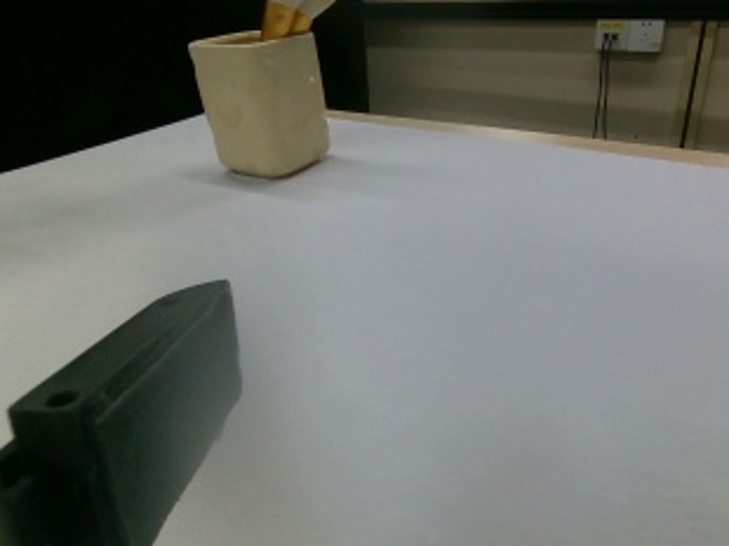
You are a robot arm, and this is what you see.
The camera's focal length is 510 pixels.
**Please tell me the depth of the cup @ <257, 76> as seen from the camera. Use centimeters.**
Roughly 38.7 centimeters.

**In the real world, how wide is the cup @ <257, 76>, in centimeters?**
I'd put it at 9.7 centimeters.

